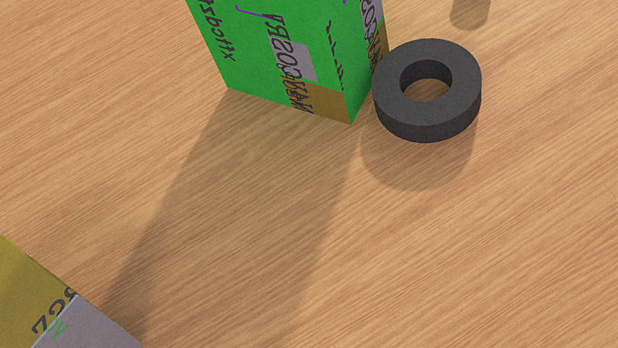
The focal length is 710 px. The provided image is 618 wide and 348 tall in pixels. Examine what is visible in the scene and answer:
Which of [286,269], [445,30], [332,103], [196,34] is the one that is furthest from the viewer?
[196,34]

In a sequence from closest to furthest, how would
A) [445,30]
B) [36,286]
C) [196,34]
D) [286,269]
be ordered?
[36,286], [286,269], [445,30], [196,34]

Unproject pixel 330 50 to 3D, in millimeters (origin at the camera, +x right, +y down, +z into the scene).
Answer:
(12, -67, 384)

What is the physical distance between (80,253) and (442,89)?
24.7cm

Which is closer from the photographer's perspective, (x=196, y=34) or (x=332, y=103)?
(x=332, y=103)

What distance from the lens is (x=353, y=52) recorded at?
16.24 inches

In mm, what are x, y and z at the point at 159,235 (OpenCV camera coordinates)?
(-91, 38, 433)

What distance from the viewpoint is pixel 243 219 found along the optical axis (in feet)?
1.401

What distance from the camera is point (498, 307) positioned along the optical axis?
1.212 ft

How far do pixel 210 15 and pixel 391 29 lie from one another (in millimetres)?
132

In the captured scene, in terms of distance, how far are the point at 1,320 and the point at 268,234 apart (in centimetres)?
15.2

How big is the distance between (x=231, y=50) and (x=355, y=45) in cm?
7.8

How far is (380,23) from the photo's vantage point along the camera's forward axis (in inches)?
17.20

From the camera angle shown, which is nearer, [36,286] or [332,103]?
[36,286]

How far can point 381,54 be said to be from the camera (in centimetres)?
45.4

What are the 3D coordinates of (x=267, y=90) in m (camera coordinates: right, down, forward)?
(-0.027, -0.054, 0.458)

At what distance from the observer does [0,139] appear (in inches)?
19.65

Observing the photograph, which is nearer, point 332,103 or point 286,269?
point 286,269

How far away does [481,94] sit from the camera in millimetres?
428

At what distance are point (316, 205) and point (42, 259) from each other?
17.5 centimetres

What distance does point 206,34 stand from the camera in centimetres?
43.3

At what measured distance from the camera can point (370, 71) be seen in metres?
0.446

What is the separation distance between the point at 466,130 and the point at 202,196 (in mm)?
167
